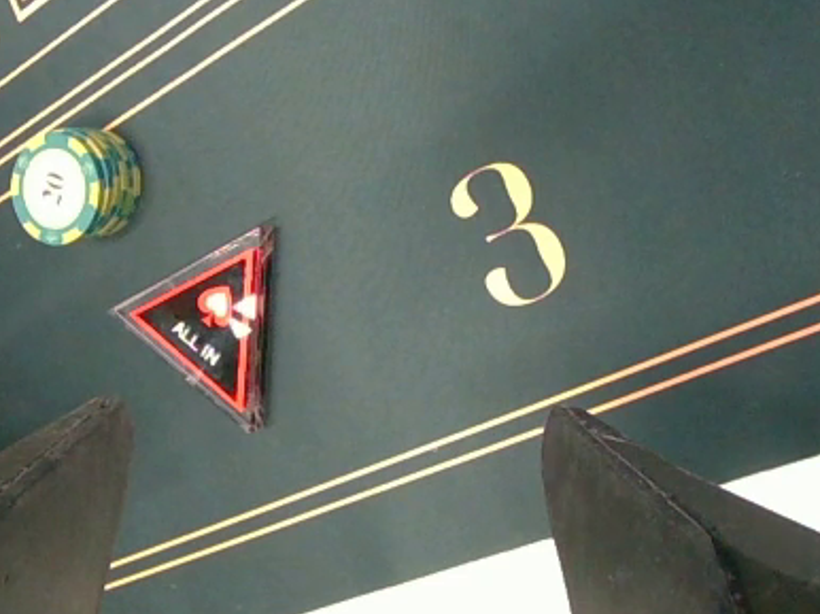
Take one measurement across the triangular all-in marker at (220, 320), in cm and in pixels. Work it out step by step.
Real size ~ 5.2 cm
Endpoints: (190, 266), (263, 396)
Size in the image = sqrt((263 - 190)**2 + (396 - 266)**2) = 149 px
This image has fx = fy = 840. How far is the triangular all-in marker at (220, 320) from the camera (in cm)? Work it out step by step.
Distance = focal length * real size / size in the image = 840 * 5.2 / 149 = 29.3 cm
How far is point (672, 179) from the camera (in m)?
0.23
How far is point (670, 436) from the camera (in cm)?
24.3
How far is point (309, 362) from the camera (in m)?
0.29
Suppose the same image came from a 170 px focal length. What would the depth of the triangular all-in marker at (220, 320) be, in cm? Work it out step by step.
Distance = focal length * real size / size in the image = 170 * 5.2 / 149 = 5.9 cm
